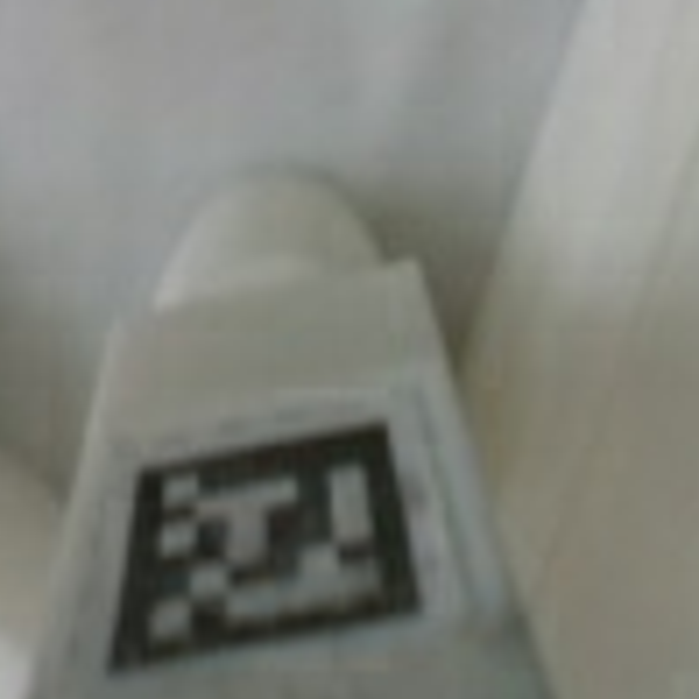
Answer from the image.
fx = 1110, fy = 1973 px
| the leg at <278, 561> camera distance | 77 millimeters. |
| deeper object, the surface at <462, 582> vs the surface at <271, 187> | The surface at <271, 187>. |
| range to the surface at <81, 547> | 81 millimeters. |
